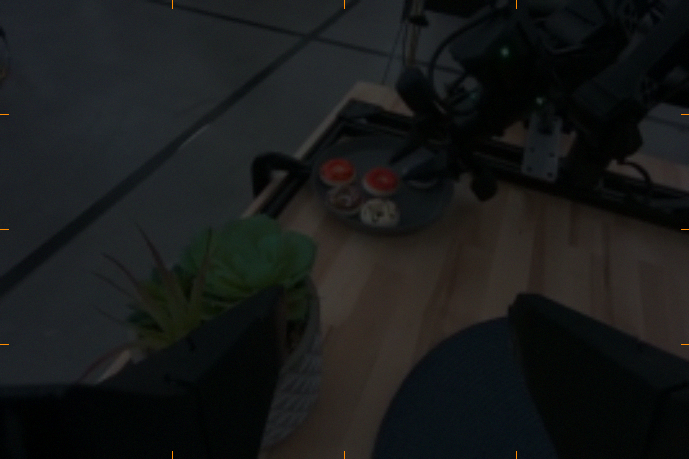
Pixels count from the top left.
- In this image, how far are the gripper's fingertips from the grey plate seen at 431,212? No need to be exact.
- About 449 millimeters from the grey plate seen at 431,212.
